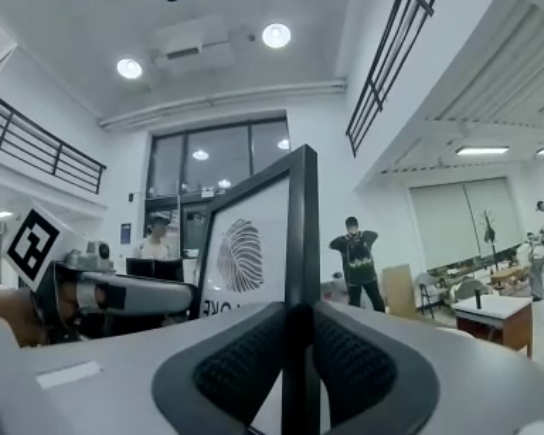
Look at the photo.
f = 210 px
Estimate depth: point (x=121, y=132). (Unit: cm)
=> About 519.4 cm
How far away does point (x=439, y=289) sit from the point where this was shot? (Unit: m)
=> About 3.247 m
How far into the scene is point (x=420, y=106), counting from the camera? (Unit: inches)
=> About 64.3 in
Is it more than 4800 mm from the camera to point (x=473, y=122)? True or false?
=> False
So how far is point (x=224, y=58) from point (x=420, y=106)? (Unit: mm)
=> About 4008 mm
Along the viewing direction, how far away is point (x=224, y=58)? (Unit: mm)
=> About 3849 mm
